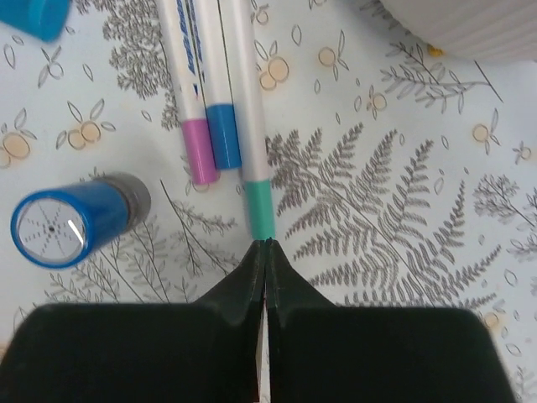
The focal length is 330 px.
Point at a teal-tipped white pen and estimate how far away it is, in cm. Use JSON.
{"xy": [248, 112], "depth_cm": 15.2}
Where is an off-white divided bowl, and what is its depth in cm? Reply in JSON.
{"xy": [482, 29], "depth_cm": 11.1}
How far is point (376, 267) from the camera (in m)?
0.178
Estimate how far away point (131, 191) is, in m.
0.149
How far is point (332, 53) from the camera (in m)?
0.158
